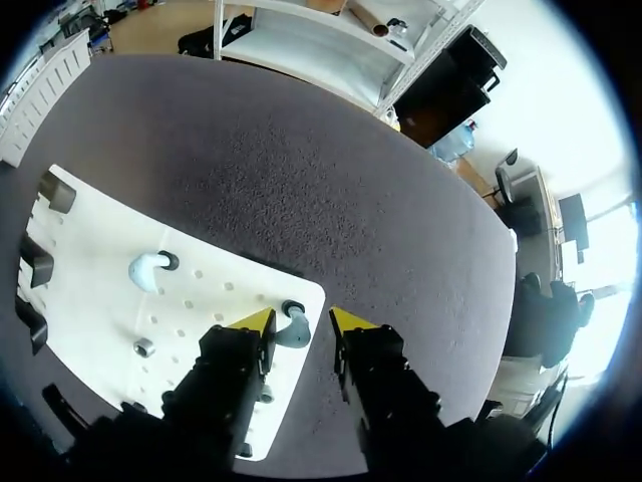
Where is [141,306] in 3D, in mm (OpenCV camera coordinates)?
(-105, 46, 98)

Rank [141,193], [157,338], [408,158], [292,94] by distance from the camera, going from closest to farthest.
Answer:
[157,338] < [141,193] < [292,94] < [408,158]

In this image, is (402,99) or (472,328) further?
(402,99)

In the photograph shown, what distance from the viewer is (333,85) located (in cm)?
100.9

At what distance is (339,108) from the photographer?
7.28 inches

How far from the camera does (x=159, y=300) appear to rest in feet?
0.337

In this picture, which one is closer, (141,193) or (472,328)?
(141,193)

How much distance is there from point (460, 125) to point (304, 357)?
1540mm

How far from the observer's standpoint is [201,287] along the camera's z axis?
11.3 cm

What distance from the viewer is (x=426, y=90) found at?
94.8 cm

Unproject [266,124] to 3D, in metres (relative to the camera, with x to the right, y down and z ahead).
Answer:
(-0.035, -0.091, 0.157)

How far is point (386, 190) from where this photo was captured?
176 mm

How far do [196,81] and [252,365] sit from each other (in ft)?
0.769

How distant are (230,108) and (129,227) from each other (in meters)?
0.125

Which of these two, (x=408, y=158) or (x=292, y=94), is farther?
(x=408, y=158)

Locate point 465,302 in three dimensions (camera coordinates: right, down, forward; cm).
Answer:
(17.8, 7.8, 18.2)

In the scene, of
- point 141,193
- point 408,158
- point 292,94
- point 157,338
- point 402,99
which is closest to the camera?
point 157,338

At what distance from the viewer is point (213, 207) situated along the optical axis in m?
0.131

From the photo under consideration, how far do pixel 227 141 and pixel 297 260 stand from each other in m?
0.105

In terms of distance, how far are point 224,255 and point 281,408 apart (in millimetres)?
111

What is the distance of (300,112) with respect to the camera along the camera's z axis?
0.557ft

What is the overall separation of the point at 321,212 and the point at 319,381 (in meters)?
0.123

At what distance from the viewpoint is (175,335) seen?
0.101 metres
